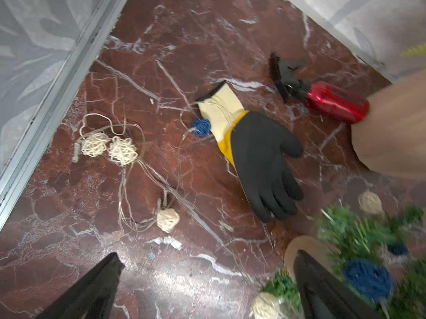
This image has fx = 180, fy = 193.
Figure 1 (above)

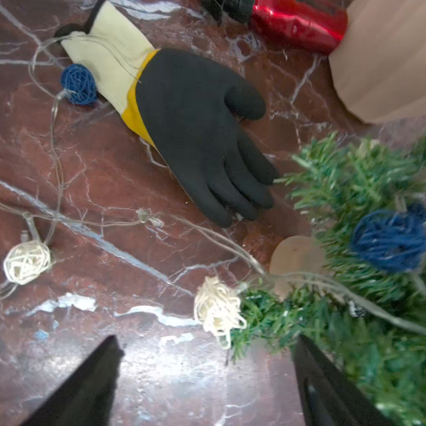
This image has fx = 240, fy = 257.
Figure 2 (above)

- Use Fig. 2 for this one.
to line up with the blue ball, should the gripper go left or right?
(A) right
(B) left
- (B) left
